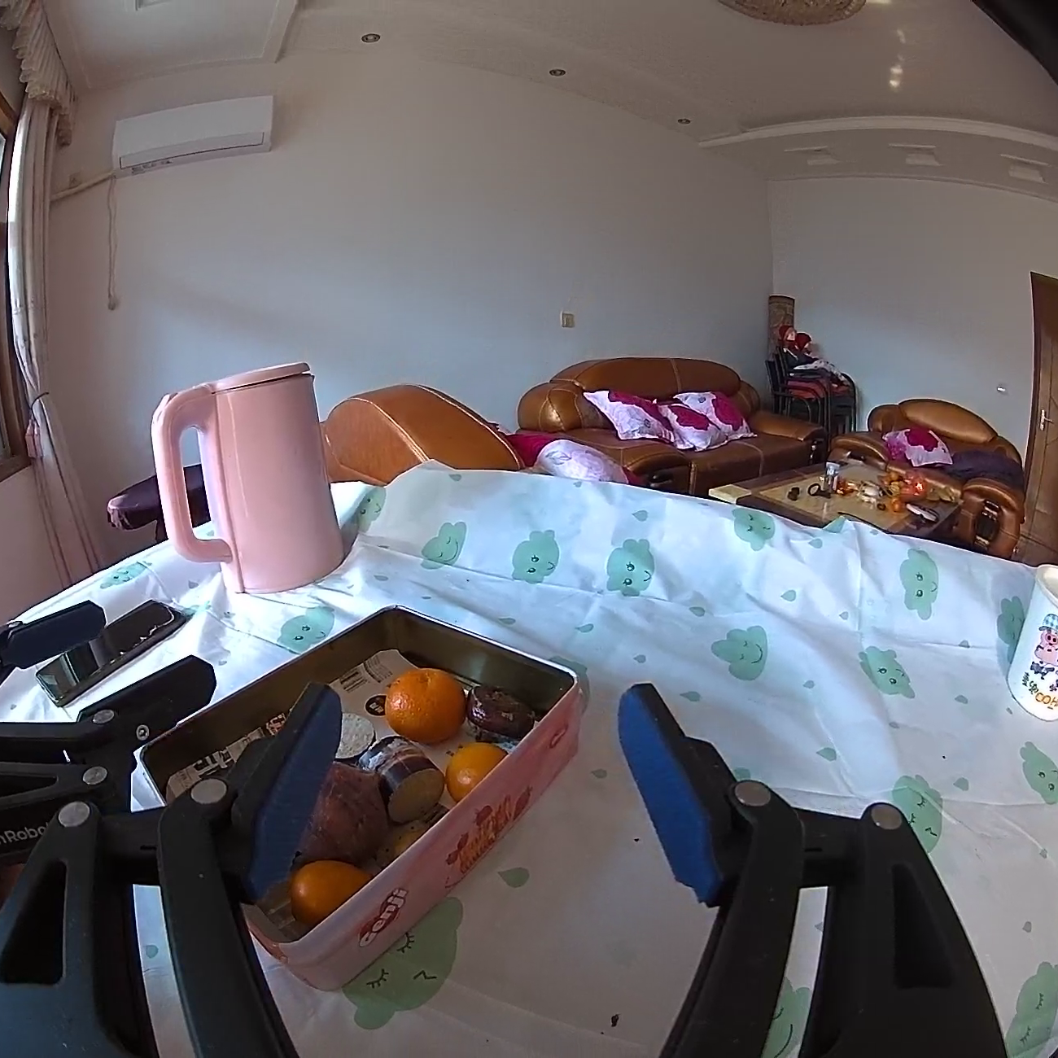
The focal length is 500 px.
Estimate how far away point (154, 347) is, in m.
1.822
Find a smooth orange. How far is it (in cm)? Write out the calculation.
Pixel: (423, 703)
Edges: (385, 706), (465, 706)
Size in pixels = 465 - 385 = 80 px
Actual size ≈ 4.5 cm
Depth = focal length × actual size / size in pixels = 500 × 4.5 / 80 = 28.1 cm
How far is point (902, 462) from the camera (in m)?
2.315
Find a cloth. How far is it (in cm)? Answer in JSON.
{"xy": [839, 659], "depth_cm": 29.5}
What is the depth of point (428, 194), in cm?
216.0
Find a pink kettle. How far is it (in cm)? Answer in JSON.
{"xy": [278, 538], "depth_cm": 46.2}
